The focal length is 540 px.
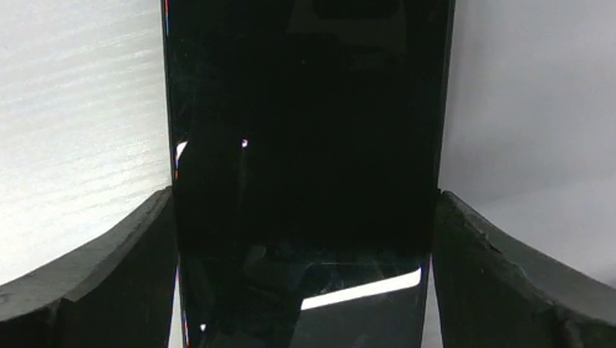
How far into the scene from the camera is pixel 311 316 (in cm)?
15.0

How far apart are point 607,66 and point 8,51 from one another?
15.9 centimetres

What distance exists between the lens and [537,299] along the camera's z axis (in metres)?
0.076

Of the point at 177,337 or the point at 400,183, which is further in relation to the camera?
the point at 177,337

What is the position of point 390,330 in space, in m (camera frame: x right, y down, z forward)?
(0.023, 0.043, 0.151)

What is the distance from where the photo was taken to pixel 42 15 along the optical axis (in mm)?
137

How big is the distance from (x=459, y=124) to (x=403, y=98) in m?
0.024

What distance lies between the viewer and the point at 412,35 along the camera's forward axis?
12.4 cm

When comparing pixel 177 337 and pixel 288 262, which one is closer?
pixel 288 262

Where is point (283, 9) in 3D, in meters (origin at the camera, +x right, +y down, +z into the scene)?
(-0.006, -0.038, 0.122)

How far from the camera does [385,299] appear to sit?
14.8 cm

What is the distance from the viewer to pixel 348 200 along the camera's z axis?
0.454 feet

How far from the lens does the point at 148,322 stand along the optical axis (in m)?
0.107

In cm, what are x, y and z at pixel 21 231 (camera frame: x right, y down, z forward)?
(-8.4, 1.7, 15.8)

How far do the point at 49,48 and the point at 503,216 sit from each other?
13.3 cm

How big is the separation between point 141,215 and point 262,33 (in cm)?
5.1

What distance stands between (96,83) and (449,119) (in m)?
0.095

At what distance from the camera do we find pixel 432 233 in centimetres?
14.1

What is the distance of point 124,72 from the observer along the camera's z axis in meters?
0.141

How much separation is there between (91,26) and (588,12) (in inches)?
5.05

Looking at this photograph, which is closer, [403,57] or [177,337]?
[403,57]
